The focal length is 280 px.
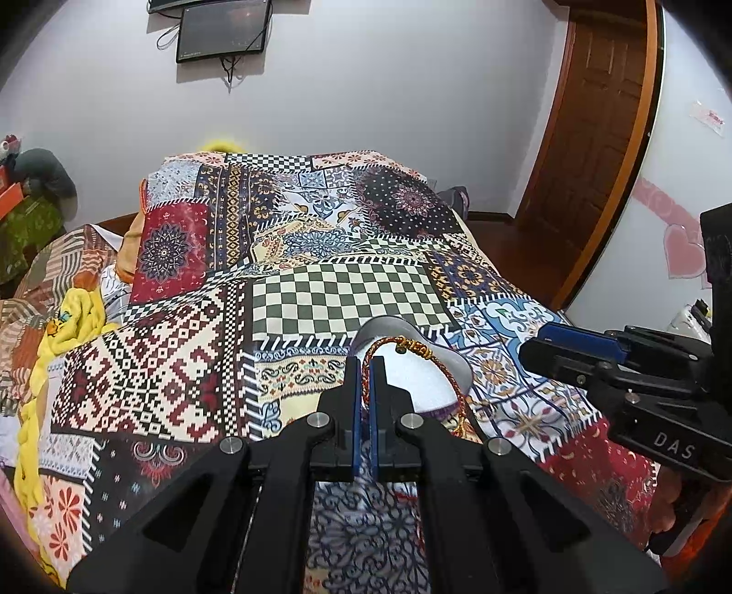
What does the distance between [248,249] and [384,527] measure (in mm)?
455

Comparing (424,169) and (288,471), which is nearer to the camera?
(288,471)

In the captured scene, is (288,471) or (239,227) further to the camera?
(239,227)

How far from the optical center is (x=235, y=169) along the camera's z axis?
0.590 meters

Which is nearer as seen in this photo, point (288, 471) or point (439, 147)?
point (288, 471)

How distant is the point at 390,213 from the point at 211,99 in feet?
3.484

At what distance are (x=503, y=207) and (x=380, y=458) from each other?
2372mm

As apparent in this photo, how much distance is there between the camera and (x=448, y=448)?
0.066m

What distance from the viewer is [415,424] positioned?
0.251ft

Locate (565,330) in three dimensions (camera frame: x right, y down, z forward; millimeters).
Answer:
(118, 21, 135)

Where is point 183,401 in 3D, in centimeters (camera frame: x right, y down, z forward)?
(-14.7, 8.6, 17.9)

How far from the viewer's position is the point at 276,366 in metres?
0.221

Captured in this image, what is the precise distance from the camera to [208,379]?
0.201 m

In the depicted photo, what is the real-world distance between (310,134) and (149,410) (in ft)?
4.537

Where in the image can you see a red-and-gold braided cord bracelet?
(448, 372)

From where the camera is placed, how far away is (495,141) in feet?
5.118

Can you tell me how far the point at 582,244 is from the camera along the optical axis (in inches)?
56.30

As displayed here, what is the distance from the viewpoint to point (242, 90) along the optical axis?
0.934 metres
